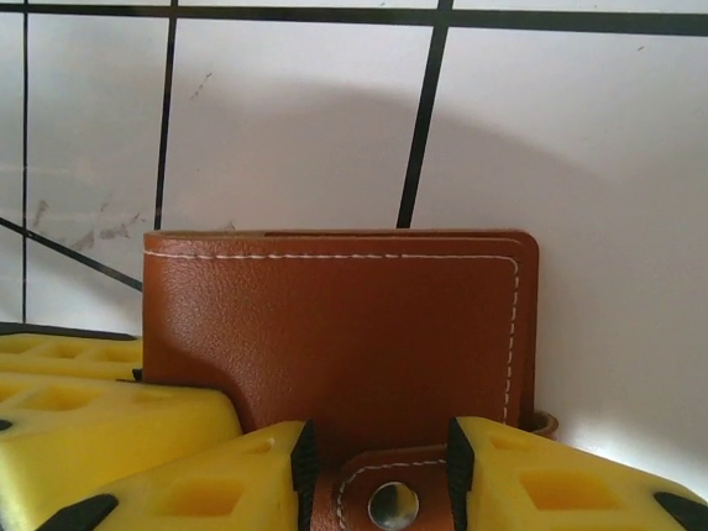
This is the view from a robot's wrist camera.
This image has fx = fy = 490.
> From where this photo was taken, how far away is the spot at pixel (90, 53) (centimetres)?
19.3 cm
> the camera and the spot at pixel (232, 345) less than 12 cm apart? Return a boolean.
true
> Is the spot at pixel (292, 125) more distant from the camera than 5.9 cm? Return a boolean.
true
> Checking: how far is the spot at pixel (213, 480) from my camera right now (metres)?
0.071 m
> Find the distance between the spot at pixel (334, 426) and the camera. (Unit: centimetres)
9.6 cm
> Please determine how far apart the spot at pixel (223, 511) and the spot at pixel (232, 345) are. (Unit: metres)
0.031 m
